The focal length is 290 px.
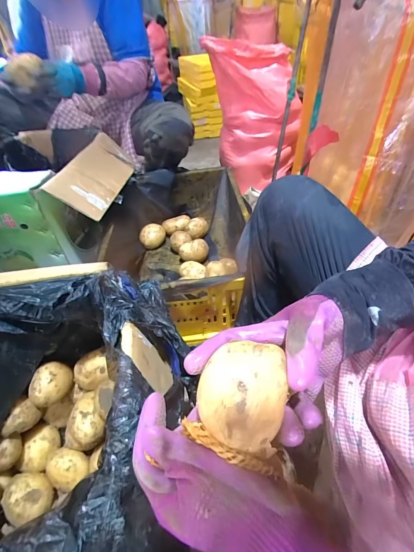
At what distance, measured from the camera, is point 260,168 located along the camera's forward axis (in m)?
1.04

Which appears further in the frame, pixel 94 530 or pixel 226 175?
pixel 226 175

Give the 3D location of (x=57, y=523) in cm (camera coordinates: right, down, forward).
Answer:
(-11.4, 18.9, 22.1)

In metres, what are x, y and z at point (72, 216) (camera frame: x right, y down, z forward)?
(-0.362, -0.159, 0.779)

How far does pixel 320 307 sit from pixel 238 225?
66.2 centimetres

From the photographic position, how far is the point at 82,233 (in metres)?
0.81

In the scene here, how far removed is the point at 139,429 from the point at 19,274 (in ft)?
1.12

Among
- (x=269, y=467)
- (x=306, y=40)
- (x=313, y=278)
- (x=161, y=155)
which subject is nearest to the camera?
(x=269, y=467)

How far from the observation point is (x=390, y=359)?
1.067ft

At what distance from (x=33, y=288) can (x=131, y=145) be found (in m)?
0.78

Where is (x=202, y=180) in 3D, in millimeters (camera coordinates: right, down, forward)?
(-17, -344, 1041)

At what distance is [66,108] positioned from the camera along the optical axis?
1004 millimetres

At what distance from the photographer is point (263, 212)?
48.6cm

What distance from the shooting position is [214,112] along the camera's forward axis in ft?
5.38

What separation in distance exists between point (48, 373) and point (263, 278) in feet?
1.41

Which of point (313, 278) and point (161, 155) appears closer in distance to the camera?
point (313, 278)

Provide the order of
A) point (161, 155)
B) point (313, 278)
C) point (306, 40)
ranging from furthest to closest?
point (161, 155) > point (306, 40) > point (313, 278)

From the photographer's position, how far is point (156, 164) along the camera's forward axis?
100.4 cm

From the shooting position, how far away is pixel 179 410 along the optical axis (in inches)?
15.31

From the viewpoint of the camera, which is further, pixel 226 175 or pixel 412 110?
pixel 226 175

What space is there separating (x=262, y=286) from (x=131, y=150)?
79.3 centimetres

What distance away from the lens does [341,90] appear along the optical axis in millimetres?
589

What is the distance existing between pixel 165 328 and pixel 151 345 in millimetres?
33
